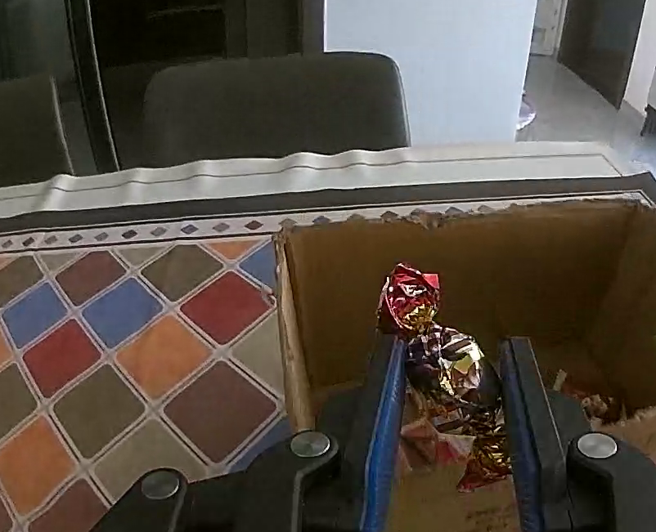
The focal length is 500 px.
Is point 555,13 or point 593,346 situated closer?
point 593,346

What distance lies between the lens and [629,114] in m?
2.31

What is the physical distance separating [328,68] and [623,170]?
426mm

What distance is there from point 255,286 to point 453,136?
1.16 m

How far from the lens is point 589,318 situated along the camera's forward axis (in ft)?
1.12

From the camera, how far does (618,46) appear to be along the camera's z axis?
2.50 meters

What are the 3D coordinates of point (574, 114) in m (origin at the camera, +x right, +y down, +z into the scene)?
(1.308, -0.824, 2.390)

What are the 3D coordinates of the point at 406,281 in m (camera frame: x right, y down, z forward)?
(0.020, 0.004, 0.127)

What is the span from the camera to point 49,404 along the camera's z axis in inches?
14.31

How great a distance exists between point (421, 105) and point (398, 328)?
53.78 inches

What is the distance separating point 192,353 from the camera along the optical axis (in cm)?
40.1

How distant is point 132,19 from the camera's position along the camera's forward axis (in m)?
2.83

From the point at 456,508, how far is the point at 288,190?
44.1cm

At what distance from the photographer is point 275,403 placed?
0.36 m

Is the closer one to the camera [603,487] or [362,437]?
[603,487]

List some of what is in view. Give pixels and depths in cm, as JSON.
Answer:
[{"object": "foil candy", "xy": [451, 380], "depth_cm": 11.1}]

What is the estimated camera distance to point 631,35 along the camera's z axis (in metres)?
2.31
